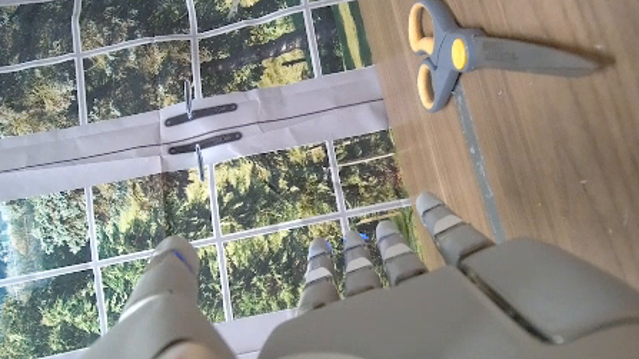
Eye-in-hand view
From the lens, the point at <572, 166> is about 6in away.
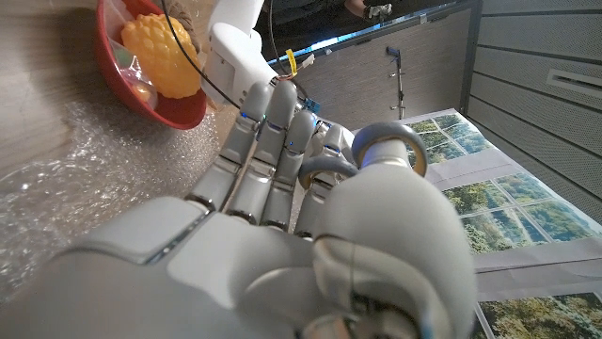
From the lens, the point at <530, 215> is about 21in away.
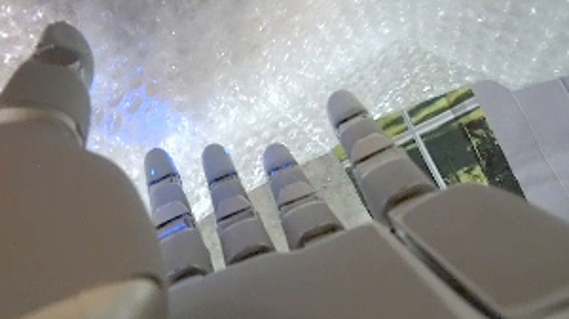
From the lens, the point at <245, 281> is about 3in away.
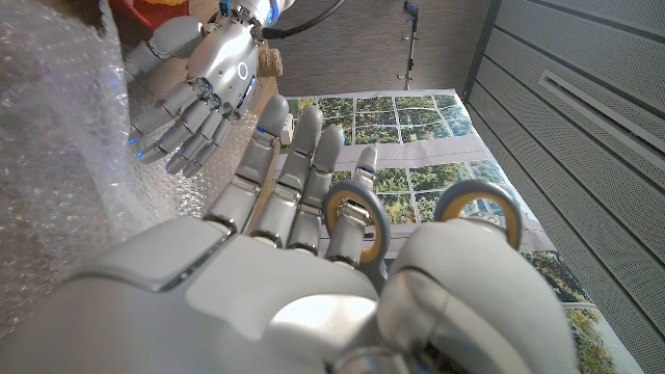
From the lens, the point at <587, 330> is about 18in away.
